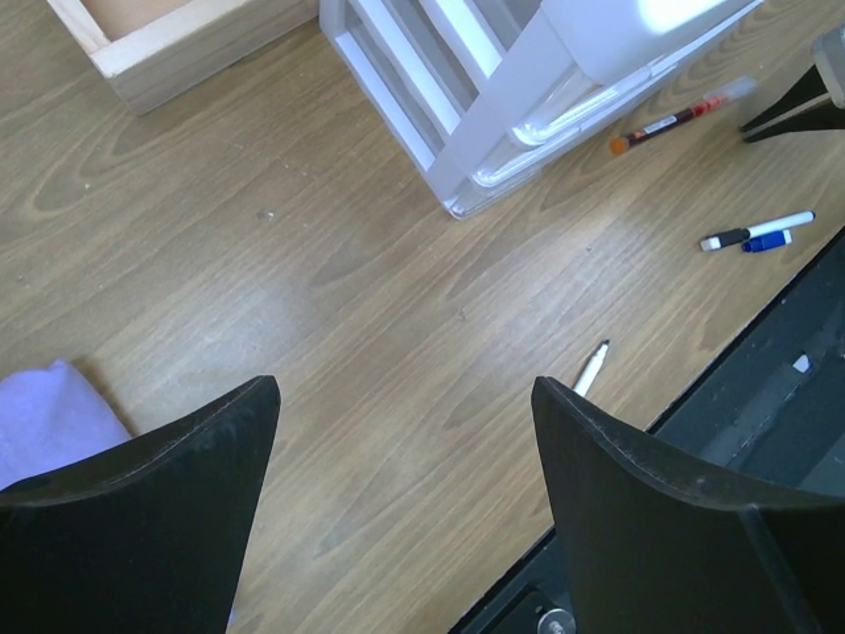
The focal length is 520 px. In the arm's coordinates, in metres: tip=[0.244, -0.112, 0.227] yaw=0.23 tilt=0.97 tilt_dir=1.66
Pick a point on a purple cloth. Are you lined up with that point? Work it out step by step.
Purple cloth: at (57, 423)
Where the gripper would land if it went straight down: (356, 376)
Gap right in the image ≈ -0.169 m
Gap up in the image ≈ -0.025 m
Image right, in the arm's axes = (cos(yaw), sin(yaw)) = (cos(0.23), sin(0.23)) = (0.974, 0.228)
Image up, in the arm's axes = (-sin(yaw), cos(yaw)) = (-0.228, 0.974)
Move = gap right × image right + gap up × image up = -0.169 × (0.974, 0.228) + (-0.025) × (-0.228, 0.974) = (-0.159, -0.063) m
Goal = tip + move = (0.244, -0.112) + (-0.159, -0.063) = (0.085, -0.175) m
Distance to move = √((-0.159)² + (-0.063)²) = 0.171 m
Lined up (within 0.02 m)? 0.171 ≥ 0.02, so no
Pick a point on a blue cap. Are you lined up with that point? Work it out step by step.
Blue cap: at (773, 241)
Where the gripper would land if it went straight down: (356, 376)
Gap right in the image ≈ 0.336 m
Gap up in the image ≈ 0.108 m
Image right, in the arm's axes = (cos(yaw), sin(yaw)) = (cos(0.23), sin(0.23)) = (0.974, 0.228)
Image up, in the arm's axes = (-sin(yaw), cos(yaw)) = (-0.228, 0.974)
Move = gap right × image right + gap up × image up = 0.336 × (0.974, 0.228) + 0.108 × (-0.228, 0.974) = (0.303, 0.182) m
Goal = tip + move = (0.244, -0.112) + (0.303, 0.182) = (0.547, 0.070) m
Distance to move = √(0.303² + 0.182²) = 0.353 m
Lined up (within 0.02 m)? 0.353 ≥ 0.02, so no
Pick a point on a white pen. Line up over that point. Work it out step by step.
White pen: at (594, 366)
Where the gripper would land if it went straight down: (356, 376)
Gap right in the image ≈ 0.177 m
Gap up in the image ≈ 0.006 m
Image right, in the arm's axes = (cos(yaw), sin(yaw)) = (cos(0.23), sin(0.23)) = (0.974, 0.228)
Image up, in the arm's axes = (-sin(yaw), cos(yaw)) = (-0.228, 0.974)
Move = gap right × image right + gap up × image up = 0.177 × (0.974, 0.228) + 0.006 × (-0.228, 0.974) = (0.171, 0.046) m
Goal = tip + move = (0.244, -0.112) + (0.171, 0.046) = (0.415, -0.066) m
Distance to move = √(0.171² + 0.046²) = 0.177 m
Lined up already (within 0.02 m)? 0.177 ≥ 0.02, so no
